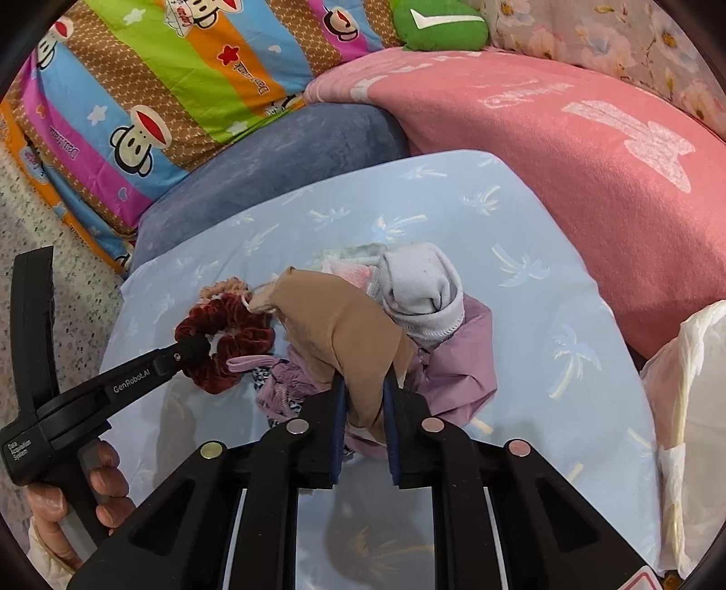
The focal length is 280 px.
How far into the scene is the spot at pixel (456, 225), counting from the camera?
23.8 cm

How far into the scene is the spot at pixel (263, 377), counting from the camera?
18.9 cm

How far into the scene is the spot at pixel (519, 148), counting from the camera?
29.2 cm

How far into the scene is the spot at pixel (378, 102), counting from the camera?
51.2 cm

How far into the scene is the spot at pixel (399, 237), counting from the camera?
24.9 cm

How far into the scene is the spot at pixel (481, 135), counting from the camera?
34.1 cm

